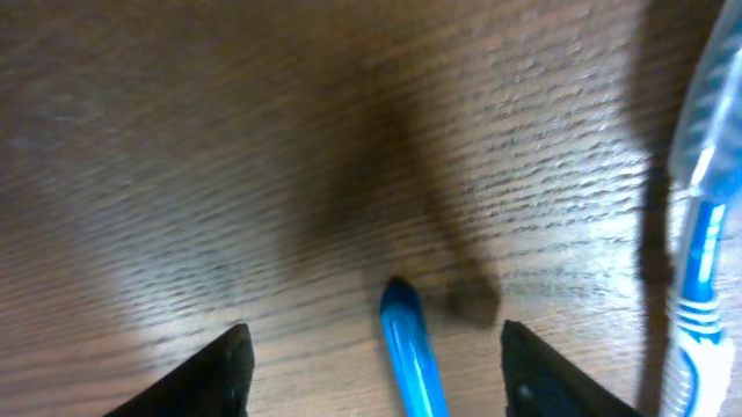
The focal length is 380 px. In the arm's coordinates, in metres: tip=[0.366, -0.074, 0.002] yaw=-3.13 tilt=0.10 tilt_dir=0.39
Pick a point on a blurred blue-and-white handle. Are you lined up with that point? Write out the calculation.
Blurred blue-and-white handle: pixel (696, 242)
Going straight down, the gripper lands at: (371, 307)
Gap right in the picture ≈ 0.068 m
Gap up in the picture ≈ 0.031 m
Picture right, in the arm's axes = (cos(yaw), sin(yaw)) = (cos(-3.13), sin(-3.13)) = (-1.000, -0.012)
Picture up, in the arm's axes = (-sin(yaw), cos(yaw)) = (0.012, -1.000)
Move = gap right × picture right + gap up × picture up = 0.068 × (-1.000, -0.012) + 0.031 × (0.012, -1.000) = (-0.068, -0.032) m
Goal = tip + move = (0.366, -0.074) + (-0.068, -0.032) = (0.298, -0.106) m
Length of the move = √((-0.068)² + (-0.032)²) = 0.075 m
Lined up (within 0.02 m)? 0.075 ≥ 0.02, so no
